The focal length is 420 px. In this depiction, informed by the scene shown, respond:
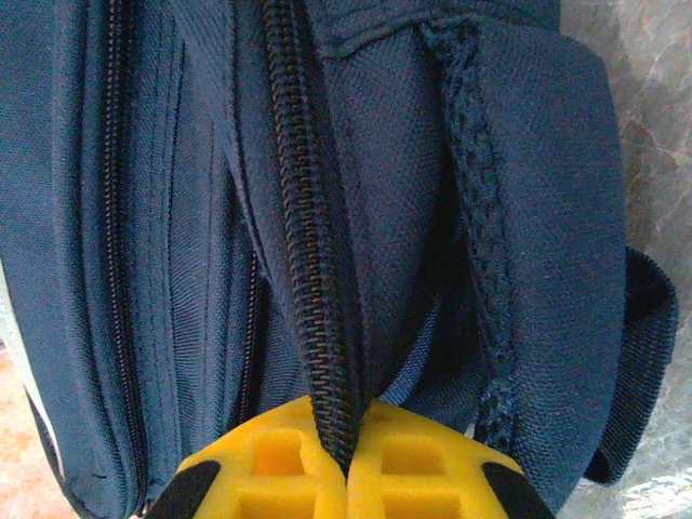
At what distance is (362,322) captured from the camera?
0.082 m

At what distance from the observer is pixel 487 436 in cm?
8.6

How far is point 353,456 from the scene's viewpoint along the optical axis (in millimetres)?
66

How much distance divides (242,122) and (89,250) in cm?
6.5

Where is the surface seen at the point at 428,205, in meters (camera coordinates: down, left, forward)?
(-0.010, -0.015, 0.082)

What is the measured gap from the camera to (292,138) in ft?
0.241

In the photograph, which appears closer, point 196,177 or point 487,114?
point 487,114

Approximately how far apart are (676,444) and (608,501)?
3.2 cm

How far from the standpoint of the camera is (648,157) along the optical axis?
107 millimetres

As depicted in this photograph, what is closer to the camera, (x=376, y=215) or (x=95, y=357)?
(x=376, y=215)

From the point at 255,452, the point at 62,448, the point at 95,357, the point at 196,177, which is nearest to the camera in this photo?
the point at 255,452

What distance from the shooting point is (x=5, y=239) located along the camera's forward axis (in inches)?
4.83

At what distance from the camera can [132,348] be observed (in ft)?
0.407

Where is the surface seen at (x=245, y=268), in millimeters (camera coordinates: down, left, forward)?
(3, 26, 104)

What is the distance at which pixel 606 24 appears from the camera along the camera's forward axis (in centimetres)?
10.7

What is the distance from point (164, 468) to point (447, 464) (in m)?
0.116

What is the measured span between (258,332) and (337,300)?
44 millimetres
